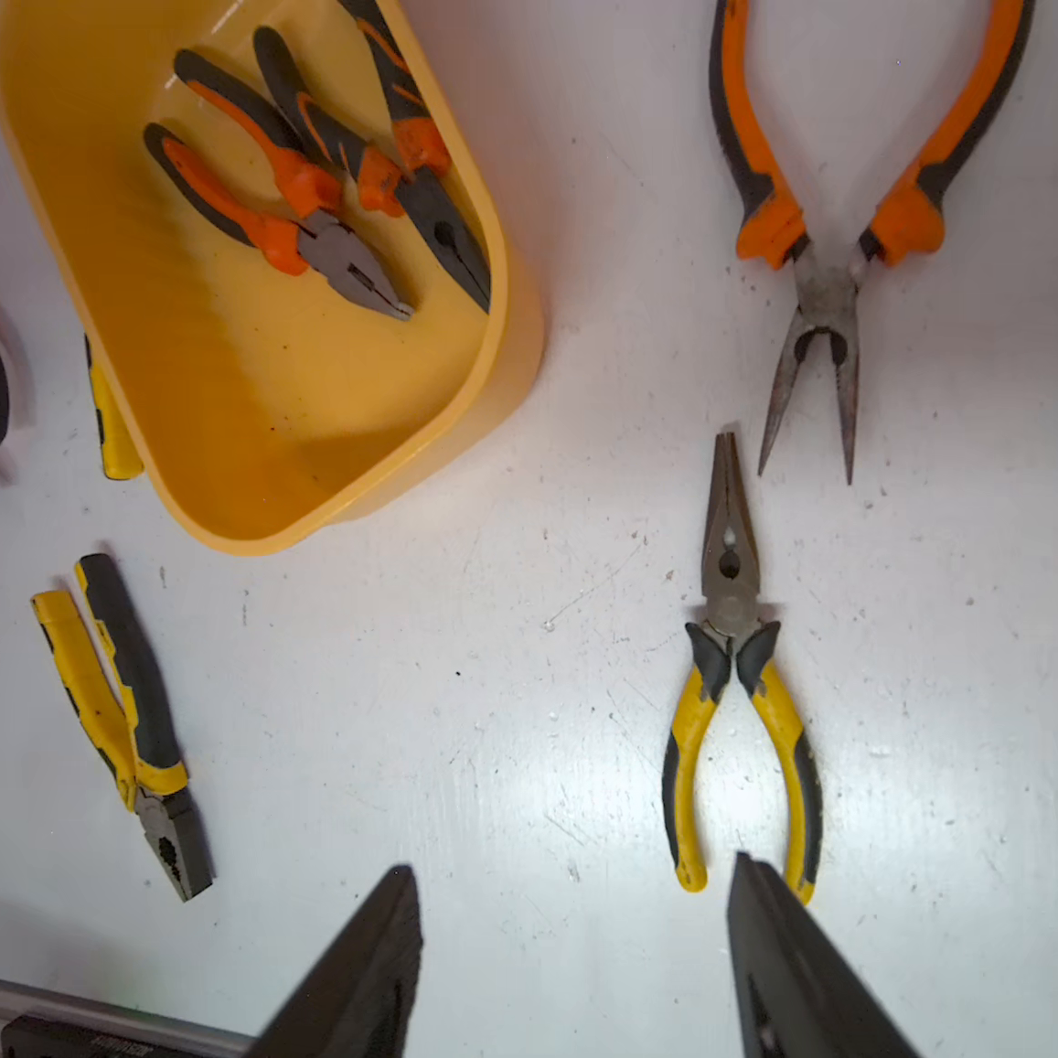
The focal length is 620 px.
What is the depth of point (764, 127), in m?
0.22
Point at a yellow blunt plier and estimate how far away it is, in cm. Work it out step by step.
Location: (129, 725)
Opposite edges: (94, 745), (169, 714)
Size in the image = sqrt((169 - 94)^2 + (745 - 714)^2) = 81 px
Physical size: about 4.4 cm
Depth = focal length * physical size / size in the image = 620 * 4.4 / 81 = 33.7 cm
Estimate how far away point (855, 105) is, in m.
0.21
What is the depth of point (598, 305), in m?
0.25
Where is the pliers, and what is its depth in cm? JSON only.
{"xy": [903, 230], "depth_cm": 19.5}
